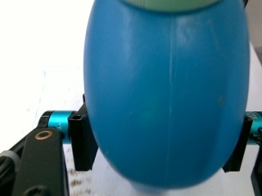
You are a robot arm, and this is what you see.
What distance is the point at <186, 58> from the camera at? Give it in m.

About 0.056 meters from the camera.

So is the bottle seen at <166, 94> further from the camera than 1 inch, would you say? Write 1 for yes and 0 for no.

1

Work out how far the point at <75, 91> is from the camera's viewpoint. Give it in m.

It's 0.240 meters away.

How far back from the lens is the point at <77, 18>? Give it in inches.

12.3 inches or so.

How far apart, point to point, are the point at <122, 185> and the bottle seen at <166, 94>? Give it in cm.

roughly 15.3 centimeters

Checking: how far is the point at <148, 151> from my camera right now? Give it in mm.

The depth is 65 millimeters.

